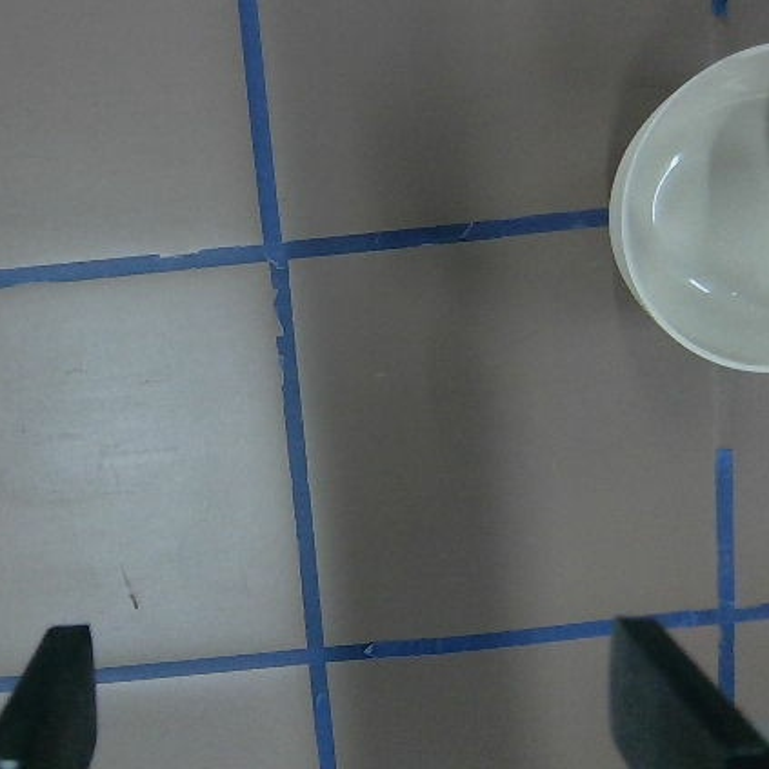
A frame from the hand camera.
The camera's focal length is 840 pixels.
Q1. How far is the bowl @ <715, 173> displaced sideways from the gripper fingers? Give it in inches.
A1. Right by 8.5 inches.

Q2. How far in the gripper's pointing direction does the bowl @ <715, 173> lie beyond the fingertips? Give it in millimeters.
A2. 305 millimeters.

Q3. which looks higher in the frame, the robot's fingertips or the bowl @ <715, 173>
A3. The bowl @ <715, 173>.

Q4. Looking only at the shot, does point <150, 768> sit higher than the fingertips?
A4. No.

